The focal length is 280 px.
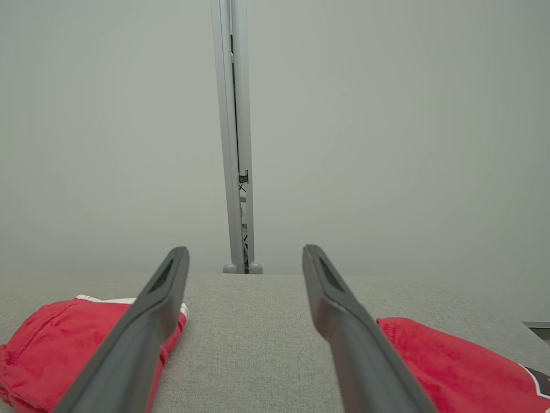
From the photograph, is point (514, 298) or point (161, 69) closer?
point (161, 69)

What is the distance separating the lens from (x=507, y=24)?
1.971ft

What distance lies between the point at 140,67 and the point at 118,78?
0.060 metres

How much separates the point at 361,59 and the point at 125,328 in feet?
2.265

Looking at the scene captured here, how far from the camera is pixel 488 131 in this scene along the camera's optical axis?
2.169 ft

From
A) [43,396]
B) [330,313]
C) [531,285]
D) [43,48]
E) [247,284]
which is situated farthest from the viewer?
[531,285]

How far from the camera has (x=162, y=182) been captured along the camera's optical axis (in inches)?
27.69

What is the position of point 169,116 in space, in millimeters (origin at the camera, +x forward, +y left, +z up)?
(662, 250, 213)

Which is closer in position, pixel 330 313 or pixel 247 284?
pixel 330 313

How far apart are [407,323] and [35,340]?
0.361 metres

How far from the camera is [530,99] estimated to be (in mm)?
637

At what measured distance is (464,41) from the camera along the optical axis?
0.613 m

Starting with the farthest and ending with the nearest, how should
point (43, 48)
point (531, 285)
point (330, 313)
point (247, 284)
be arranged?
point (531, 285) > point (43, 48) > point (247, 284) > point (330, 313)

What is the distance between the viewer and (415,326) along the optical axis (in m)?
0.276

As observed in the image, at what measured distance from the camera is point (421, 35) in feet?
2.015

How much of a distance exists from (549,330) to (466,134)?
64.1 centimetres

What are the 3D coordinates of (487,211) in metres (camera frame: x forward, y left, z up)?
(0.715, -0.500, -0.013)

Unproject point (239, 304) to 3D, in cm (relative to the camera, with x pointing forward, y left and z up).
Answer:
(38.5, 5.0, -13.7)

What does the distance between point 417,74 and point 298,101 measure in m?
0.247

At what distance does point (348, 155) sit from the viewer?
68.9 centimetres

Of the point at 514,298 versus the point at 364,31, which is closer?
the point at 364,31

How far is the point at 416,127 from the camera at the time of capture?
26.21 inches

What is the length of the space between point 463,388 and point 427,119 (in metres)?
0.568
